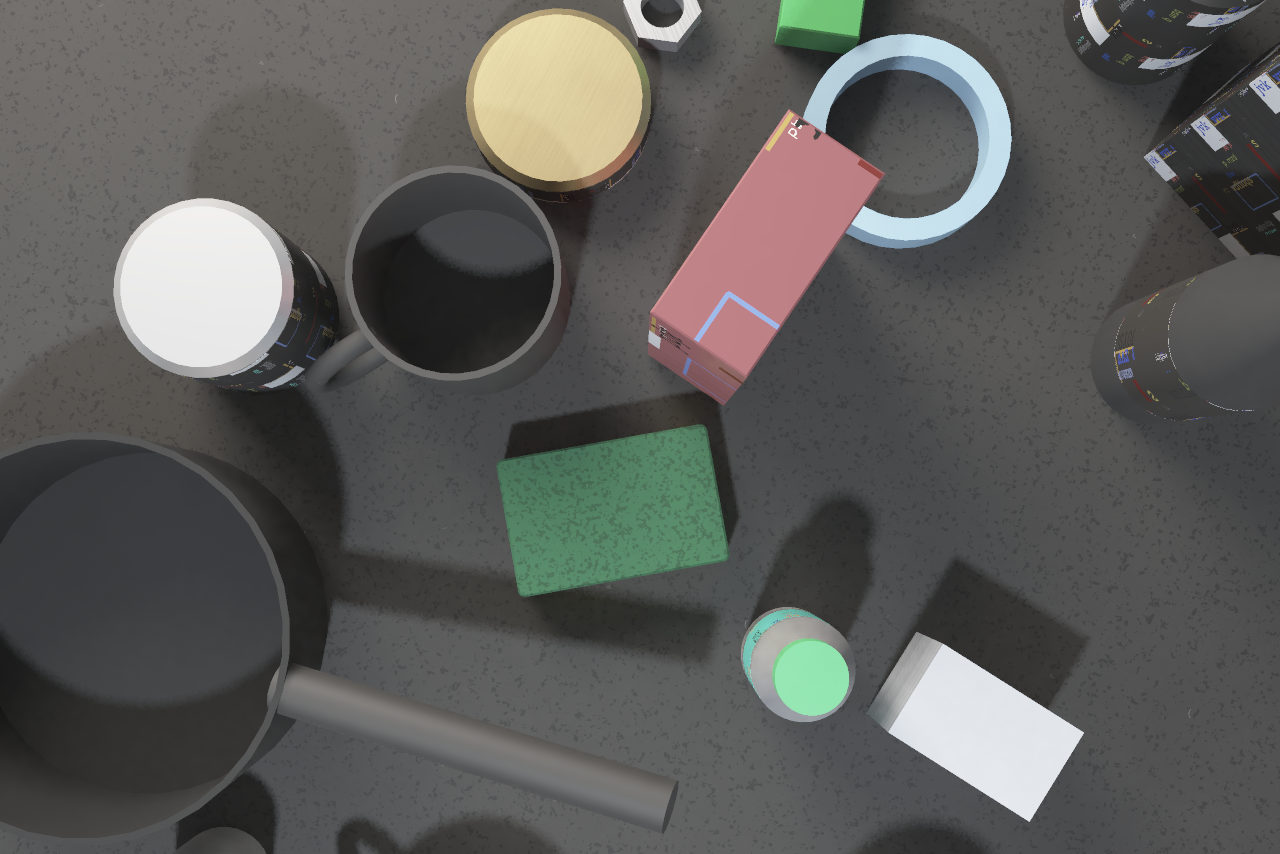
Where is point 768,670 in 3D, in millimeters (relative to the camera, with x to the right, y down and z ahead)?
(53, 101, 683)

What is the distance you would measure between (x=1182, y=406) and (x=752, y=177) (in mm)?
221

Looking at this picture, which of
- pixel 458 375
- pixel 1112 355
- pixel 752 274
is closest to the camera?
pixel 752 274

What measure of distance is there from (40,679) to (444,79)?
34.0cm

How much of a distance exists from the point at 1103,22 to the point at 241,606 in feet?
1.556

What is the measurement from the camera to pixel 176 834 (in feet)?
2.523

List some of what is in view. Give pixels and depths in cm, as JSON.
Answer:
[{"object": "can", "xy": [559, 104], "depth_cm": 75.0}, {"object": "sponge", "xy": [612, 510], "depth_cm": 74.4}]

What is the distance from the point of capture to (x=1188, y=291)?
0.657 meters

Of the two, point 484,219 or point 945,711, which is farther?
point 484,219

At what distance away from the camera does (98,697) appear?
768 millimetres

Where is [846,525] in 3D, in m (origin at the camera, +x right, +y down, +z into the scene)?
(0.097, 0.046, 0.776)

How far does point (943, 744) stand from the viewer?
0.704 m

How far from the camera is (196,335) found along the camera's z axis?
67.0 centimetres

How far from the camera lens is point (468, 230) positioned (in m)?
0.779

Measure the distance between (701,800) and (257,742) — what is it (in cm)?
21.3

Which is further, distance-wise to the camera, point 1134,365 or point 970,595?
point 970,595

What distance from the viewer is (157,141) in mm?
785

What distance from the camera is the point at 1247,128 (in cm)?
67.6
